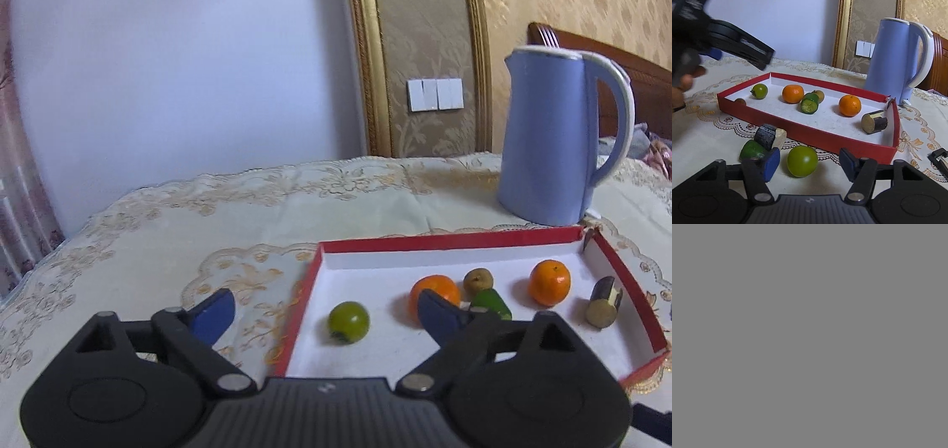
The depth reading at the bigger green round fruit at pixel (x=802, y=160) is 15.9 centimeters.
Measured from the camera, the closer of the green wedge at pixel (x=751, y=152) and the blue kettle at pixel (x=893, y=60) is the green wedge.
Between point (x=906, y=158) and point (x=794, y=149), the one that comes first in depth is point (x=794, y=149).
